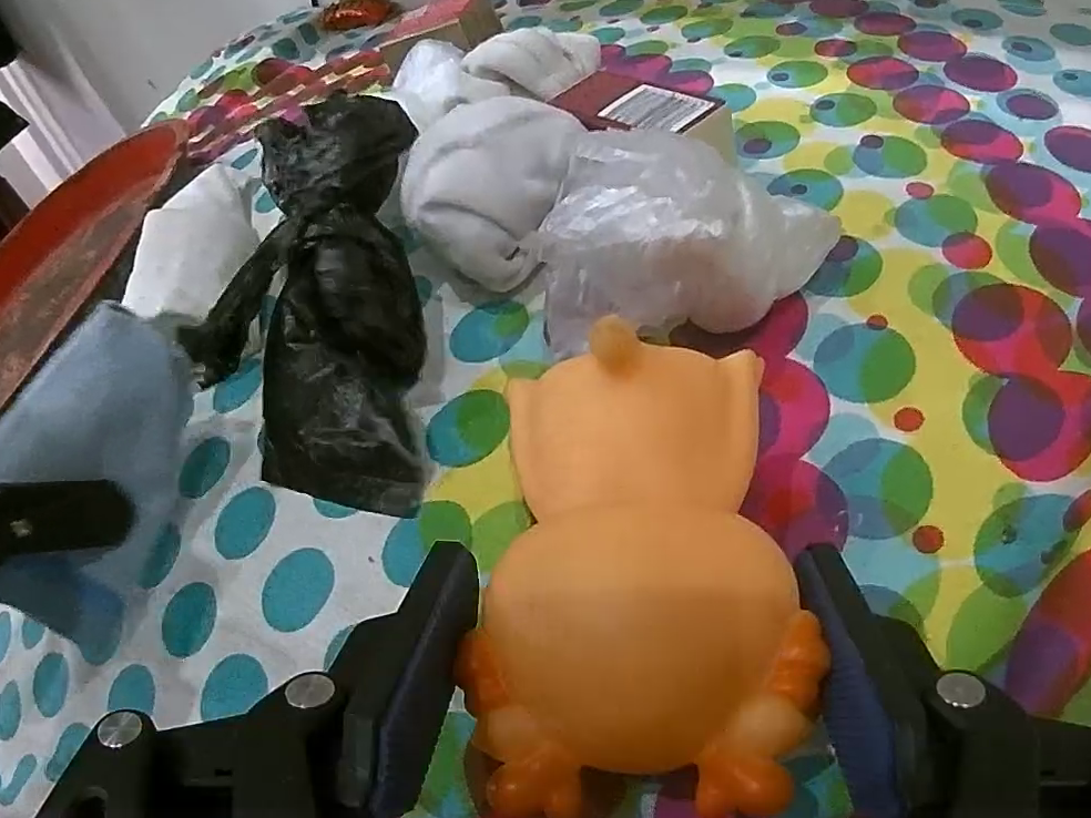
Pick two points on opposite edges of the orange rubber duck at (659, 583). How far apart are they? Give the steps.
Physical size ~ 4.5 cm
Opposite edges: (504, 555), (804, 610)
Apparent size = sqrt((804 - 504)**2 + (610 - 555)**2) = 305 px
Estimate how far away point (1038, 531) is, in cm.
11.8
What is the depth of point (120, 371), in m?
0.152
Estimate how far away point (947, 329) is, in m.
0.156
